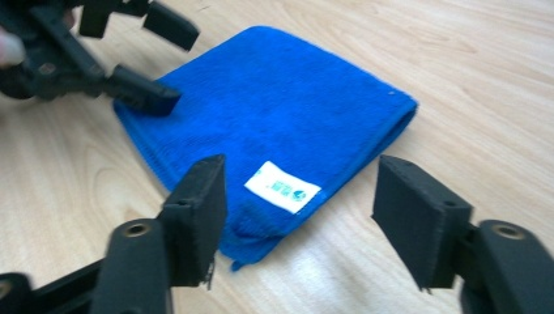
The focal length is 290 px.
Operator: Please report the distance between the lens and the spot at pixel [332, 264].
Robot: Approximately 142 mm.
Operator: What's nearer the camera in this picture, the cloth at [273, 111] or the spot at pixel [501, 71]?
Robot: The cloth at [273, 111].
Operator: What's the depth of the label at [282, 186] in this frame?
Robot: Approximately 154 mm.
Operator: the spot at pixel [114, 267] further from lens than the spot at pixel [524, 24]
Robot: No.
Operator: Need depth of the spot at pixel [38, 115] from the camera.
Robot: Approximately 230 mm.
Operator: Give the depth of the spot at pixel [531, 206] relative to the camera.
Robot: Approximately 152 mm.
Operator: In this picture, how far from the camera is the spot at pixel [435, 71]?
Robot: Approximately 225 mm.
